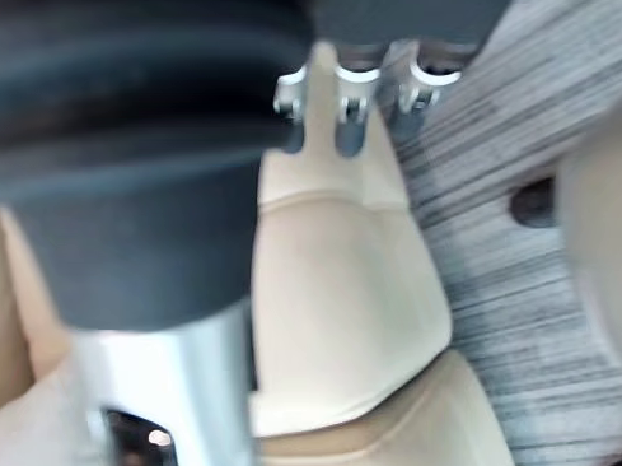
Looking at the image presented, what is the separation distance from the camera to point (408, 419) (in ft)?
1.128

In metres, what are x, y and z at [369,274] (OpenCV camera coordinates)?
(0.056, 0.040, 0.372)

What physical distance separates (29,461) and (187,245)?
1.574 ft

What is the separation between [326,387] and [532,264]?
1.374 ft

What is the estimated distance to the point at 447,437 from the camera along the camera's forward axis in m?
0.367

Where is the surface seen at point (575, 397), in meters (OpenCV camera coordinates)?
(0.373, 0.233, 0.551)

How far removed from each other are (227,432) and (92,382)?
0.024m

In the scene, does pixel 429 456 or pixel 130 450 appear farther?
pixel 429 456

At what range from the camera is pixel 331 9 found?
2.41 inches

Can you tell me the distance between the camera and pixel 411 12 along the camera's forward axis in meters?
0.068

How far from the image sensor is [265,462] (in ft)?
1.031

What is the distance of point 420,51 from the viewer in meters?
0.119

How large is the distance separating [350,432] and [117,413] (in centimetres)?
29.6

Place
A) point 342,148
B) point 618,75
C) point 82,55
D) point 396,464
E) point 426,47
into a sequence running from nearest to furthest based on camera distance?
point 82,55 < point 426,47 < point 342,148 < point 396,464 < point 618,75

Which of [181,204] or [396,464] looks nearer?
[181,204]

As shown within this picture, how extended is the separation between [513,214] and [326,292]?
39.0cm

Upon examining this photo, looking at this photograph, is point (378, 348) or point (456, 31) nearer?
point (456, 31)

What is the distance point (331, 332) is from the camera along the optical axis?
32.9cm

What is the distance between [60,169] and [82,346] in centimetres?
3.1

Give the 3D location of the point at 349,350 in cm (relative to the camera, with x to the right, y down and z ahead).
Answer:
(3.3, 10.2, 33.0)

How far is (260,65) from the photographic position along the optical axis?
0.162ft

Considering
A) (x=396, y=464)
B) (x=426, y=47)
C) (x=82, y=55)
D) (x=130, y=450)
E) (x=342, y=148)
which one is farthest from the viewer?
(x=396, y=464)

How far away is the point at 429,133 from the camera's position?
65.4 cm
